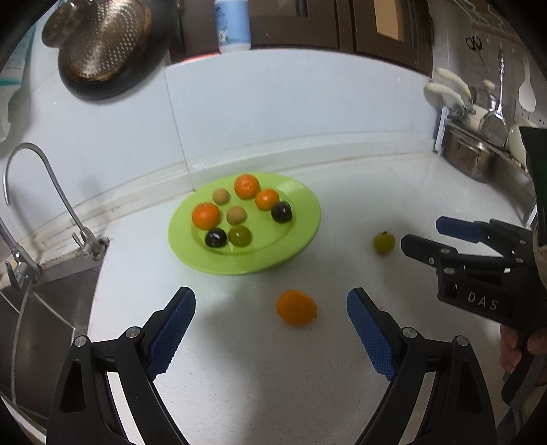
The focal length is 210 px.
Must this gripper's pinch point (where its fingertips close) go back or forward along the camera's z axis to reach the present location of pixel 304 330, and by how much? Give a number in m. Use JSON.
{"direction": "forward", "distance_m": 0.055}

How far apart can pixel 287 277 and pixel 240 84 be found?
0.318 metres

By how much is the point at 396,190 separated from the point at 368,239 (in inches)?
6.39

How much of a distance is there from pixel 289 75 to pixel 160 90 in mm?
226

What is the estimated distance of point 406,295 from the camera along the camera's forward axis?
19.6 centimetres

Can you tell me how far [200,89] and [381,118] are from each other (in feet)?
1.343

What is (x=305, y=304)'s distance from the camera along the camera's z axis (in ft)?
0.594

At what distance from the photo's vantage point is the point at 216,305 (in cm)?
21.2

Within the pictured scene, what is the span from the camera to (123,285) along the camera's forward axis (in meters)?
0.235

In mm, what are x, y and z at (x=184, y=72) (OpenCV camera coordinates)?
(-143, -261, 250)

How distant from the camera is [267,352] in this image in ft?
0.563

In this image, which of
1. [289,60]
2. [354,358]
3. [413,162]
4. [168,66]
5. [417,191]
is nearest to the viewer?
[354,358]

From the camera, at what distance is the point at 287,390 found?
144 millimetres

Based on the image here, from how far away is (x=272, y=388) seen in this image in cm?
14.6

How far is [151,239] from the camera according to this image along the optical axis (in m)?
0.299

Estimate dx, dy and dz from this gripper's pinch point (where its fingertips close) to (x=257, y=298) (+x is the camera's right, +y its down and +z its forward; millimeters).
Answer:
(-15, 36, 86)

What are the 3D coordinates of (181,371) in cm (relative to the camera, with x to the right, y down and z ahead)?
(-8.7, 13.5, 15.7)

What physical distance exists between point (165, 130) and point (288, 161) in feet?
0.806

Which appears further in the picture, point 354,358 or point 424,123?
point 424,123

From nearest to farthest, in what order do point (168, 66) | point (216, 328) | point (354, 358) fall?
point (354, 358), point (216, 328), point (168, 66)

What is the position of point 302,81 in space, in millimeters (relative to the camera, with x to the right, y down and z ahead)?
(57, -280, 318)

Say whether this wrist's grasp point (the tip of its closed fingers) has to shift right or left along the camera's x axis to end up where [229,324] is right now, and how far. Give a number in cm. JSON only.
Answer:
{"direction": "left", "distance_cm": 4.3}

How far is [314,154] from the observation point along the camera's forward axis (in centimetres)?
41.4

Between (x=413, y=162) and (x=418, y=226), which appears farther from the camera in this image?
(x=413, y=162)

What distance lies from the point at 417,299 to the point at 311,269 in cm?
13.5

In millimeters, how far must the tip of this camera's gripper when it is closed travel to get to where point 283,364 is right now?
90

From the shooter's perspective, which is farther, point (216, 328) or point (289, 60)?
point (289, 60)
